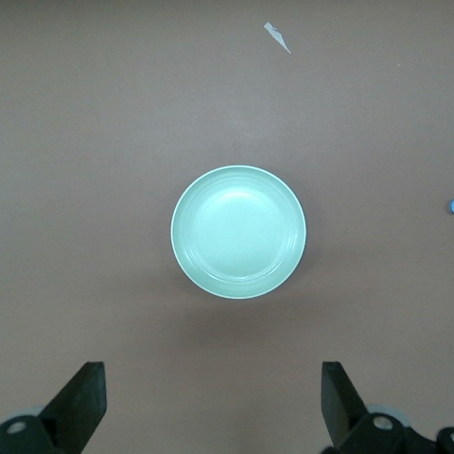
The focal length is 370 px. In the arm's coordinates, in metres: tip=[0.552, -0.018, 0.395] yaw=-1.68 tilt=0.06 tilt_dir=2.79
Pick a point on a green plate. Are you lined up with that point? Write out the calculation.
Green plate: pixel (237, 221)
Going straight down, the gripper lands at: (234, 233)
Offset right in the image: about 0.005 m
Offset up in the image: about 0.018 m
Image right, in the arm's axes = (cos(yaw), sin(yaw)) = (cos(-1.68), sin(-1.68)) = (-0.109, -0.994)
Image up, in the arm's axes = (-sin(yaw), cos(yaw)) = (0.994, -0.109)
Move = offset right * image right + offset up * image up = 0.005 * (-0.109, -0.994) + 0.018 * (0.994, -0.109) = (0.017, -0.007) m
Goal = tip + move = (0.552, -0.018) + (0.017, -0.007) = (0.569, -0.025) m
Length of the move = sqrt(0.017^2 + (-0.007)^2) = 0.018 m
Lined up (within 0.02 m)? 0.018 < 0.02, so yes
